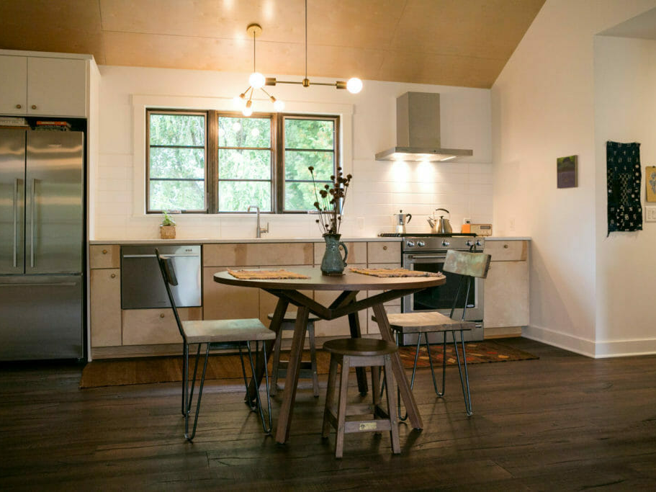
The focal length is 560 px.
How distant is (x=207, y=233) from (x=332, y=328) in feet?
4.65

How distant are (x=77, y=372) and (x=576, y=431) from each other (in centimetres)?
324

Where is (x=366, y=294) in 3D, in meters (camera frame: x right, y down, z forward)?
(0.33, 0.41, 4.77)

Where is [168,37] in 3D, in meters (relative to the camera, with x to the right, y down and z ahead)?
(-1.34, -1.75, 4.66)

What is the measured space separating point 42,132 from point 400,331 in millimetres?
3103

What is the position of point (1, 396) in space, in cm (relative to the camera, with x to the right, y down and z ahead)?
(-195, 90, 331)

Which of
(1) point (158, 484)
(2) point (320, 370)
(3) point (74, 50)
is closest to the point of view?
(1) point (158, 484)

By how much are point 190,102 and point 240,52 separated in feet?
2.08

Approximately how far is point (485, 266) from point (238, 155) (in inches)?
113

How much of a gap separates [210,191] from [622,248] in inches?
136

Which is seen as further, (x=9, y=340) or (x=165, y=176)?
(x=165, y=176)

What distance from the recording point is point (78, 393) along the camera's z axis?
3.38 metres

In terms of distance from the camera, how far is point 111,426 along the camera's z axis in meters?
2.75

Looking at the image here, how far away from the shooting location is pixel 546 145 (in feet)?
16.1

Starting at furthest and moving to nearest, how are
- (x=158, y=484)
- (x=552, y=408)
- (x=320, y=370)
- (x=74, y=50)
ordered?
1. (x=74, y=50)
2. (x=320, y=370)
3. (x=552, y=408)
4. (x=158, y=484)

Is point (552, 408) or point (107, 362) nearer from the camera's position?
point (552, 408)

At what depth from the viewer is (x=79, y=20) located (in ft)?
14.4

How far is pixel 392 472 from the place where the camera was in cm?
222

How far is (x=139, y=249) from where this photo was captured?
433 cm

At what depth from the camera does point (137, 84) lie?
4.92 m

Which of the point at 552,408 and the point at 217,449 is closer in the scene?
the point at 217,449

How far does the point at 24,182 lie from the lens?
13.6ft

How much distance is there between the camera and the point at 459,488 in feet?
6.82
